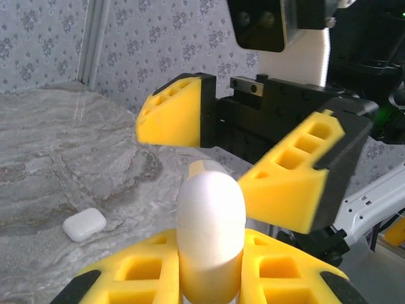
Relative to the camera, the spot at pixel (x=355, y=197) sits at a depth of 412 mm.
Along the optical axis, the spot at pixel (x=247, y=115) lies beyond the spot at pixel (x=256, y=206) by 83 mm.
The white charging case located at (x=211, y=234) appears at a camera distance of 68 mm.
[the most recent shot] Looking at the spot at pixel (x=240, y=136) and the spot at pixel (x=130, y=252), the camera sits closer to the spot at pixel (x=130, y=252).
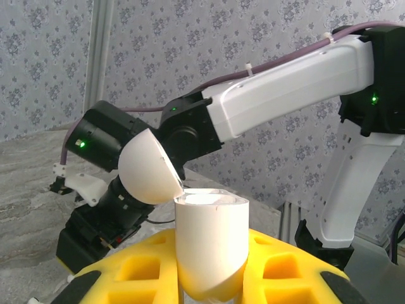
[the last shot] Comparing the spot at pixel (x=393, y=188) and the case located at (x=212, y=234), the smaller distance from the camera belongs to the case located at (x=212, y=234).
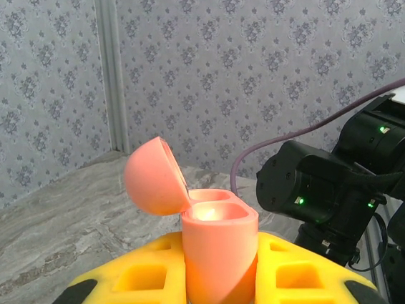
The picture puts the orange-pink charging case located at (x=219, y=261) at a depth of 69 mm.
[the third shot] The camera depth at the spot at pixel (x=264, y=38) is 661 mm.
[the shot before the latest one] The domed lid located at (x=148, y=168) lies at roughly 217 mm from the camera.
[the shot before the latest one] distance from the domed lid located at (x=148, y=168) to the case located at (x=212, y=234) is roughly 162 mm
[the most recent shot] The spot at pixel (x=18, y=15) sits 597 mm from the camera.
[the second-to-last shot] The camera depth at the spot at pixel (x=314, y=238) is 397 mm.
